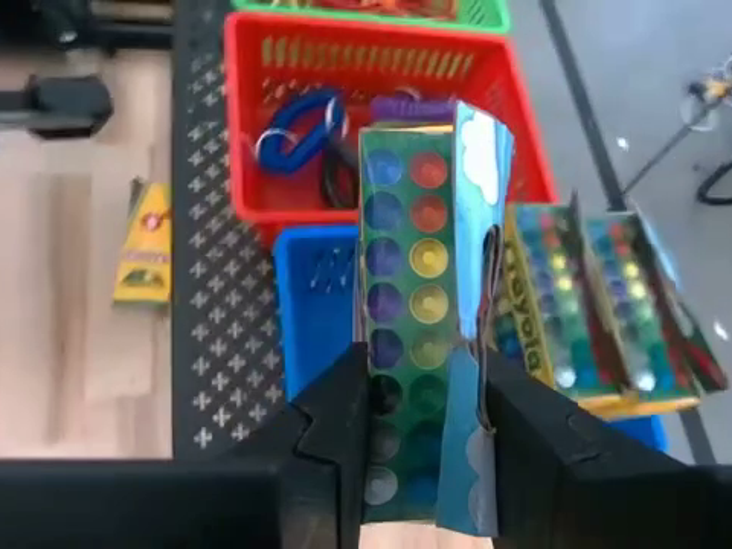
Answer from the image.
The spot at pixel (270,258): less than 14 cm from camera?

no

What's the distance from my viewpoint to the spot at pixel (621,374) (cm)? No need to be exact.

16 cm

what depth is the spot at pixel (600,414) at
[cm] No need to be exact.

17 cm

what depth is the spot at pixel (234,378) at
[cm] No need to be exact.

23 cm

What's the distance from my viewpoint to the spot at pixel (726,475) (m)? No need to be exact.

0.03 m

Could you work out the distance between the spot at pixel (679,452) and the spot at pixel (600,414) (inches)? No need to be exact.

59 in

